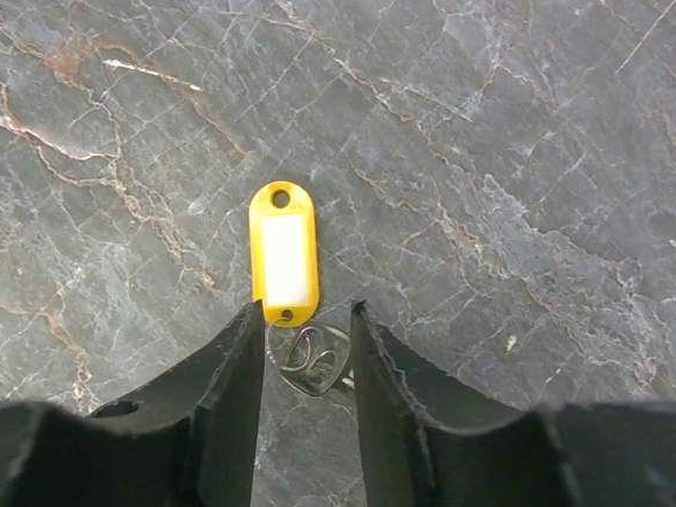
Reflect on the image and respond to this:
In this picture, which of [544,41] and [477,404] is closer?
[477,404]

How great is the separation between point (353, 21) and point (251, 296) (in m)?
0.104

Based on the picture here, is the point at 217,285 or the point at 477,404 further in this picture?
the point at 217,285

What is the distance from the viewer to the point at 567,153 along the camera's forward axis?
0.191 m

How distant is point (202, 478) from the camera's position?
2.73 inches

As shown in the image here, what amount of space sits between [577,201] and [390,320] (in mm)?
82

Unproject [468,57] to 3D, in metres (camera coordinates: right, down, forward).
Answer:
(0.047, -0.071, 0.187)

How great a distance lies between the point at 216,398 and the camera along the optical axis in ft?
0.263

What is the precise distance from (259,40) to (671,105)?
0.158 m

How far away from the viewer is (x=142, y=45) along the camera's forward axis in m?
0.169

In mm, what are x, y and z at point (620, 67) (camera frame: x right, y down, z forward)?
(107, -71, 196)

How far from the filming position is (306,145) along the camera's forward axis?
0.576ft

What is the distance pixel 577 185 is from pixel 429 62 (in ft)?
0.231

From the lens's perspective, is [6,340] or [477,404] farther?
[6,340]

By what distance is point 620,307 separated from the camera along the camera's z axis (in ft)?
0.622

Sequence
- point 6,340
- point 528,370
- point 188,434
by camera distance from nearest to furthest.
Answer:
point 188,434 → point 6,340 → point 528,370

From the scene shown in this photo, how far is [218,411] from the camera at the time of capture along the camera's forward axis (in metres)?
0.080

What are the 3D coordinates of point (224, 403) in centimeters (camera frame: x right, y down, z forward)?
(-1.9, 2.5, 8.5)

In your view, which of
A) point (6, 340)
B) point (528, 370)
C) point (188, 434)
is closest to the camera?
point (188, 434)

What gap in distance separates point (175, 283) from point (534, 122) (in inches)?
5.55

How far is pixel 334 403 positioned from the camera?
171 millimetres

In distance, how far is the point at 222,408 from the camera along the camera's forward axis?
8.3 centimetres

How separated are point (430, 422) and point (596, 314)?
14.8 cm
